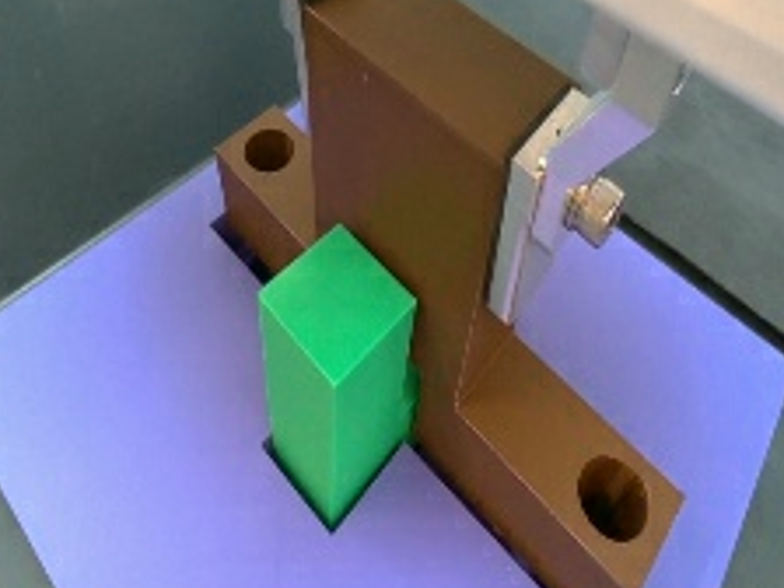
What's the grasp width for the green block at (341, 386) in cm? Tell me briefly. Approximately 4.3 centimeters.
